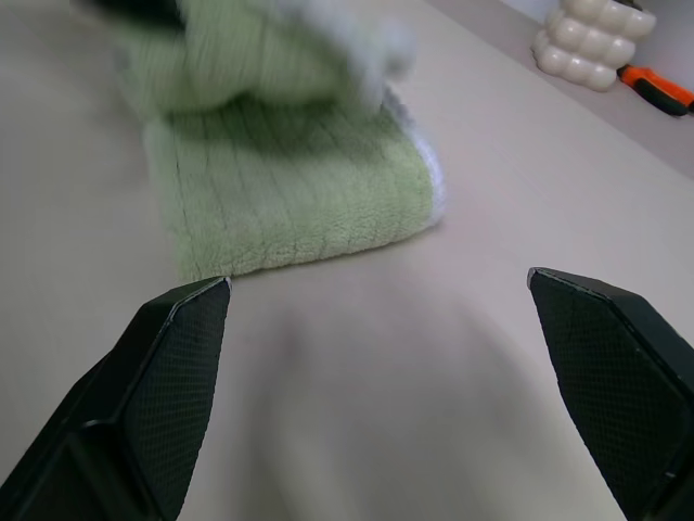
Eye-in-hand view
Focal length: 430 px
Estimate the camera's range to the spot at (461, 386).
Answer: The camera is separated from the spot at (461, 386) by 14.4cm.
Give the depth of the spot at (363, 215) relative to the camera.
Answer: The z-distance from the camera to the spot at (363, 215) is 18.4cm.
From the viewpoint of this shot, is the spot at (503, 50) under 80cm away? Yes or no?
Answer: yes
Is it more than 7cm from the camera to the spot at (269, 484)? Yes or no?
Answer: yes
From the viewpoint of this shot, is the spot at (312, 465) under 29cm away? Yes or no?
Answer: yes
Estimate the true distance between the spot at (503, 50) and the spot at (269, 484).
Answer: As the crow flies, the spot at (503, 50) to the spot at (269, 484) is 47.9cm.
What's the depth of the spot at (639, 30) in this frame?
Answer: The distance from the camera to the spot at (639, 30) is 43.6cm.
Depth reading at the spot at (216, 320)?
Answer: The spot at (216, 320) is at a depth of 9.3cm.
